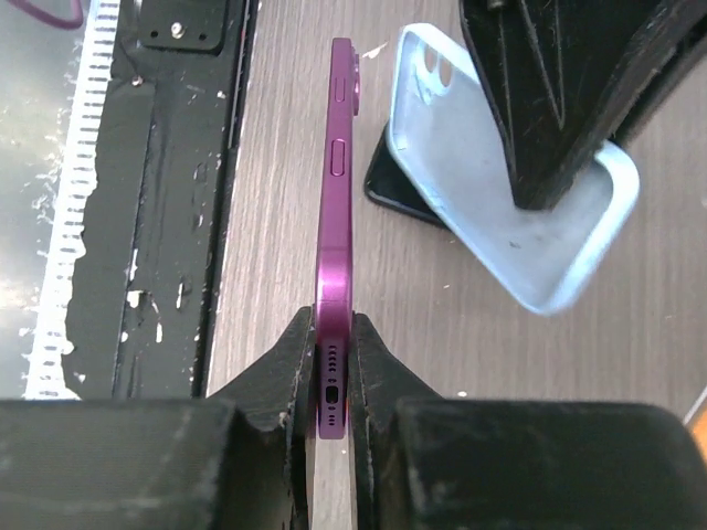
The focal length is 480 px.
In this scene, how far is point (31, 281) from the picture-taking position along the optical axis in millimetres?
364

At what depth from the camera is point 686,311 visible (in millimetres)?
363

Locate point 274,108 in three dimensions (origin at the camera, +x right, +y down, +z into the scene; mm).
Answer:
(-64, -126, 385)

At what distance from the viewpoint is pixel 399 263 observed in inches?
14.50

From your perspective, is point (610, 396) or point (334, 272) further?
point (610, 396)

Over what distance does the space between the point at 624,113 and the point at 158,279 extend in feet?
1.07

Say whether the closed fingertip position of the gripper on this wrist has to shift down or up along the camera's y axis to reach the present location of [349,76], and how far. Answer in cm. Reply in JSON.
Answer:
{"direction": "up", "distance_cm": 7.7}

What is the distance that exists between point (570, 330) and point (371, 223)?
0.17 m

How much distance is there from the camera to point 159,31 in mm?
388

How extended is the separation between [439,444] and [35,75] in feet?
1.55

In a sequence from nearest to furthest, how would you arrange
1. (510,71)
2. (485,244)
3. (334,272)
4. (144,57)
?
1. (334,272)
2. (510,71)
3. (485,244)
4. (144,57)

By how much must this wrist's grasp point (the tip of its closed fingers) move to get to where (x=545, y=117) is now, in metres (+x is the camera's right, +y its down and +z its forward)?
(0.072, -0.068, 0.016)

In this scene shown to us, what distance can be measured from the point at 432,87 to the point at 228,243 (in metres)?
0.21

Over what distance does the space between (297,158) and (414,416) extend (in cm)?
35.6

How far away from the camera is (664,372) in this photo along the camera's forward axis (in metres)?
0.36

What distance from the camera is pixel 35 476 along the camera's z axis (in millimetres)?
31

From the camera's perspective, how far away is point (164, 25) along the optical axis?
1.274 feet

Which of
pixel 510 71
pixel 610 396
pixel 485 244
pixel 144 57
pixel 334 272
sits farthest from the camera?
pixel 144 57

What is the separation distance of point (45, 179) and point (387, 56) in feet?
0.96

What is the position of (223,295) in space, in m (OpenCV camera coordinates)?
(-0.100, 0.023, 0.367)

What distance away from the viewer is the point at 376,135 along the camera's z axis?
381mm

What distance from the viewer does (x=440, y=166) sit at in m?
0.26

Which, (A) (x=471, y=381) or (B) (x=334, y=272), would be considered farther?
(A) (x=471, y=381)

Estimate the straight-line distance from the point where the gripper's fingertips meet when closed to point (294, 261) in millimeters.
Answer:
224

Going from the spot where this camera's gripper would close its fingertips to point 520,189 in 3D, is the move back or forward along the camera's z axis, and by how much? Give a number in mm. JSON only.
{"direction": "forward", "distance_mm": 34}

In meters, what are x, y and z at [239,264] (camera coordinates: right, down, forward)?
(-0.089, 0.000, 0.369)

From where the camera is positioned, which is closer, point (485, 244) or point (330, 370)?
point (330, 370)
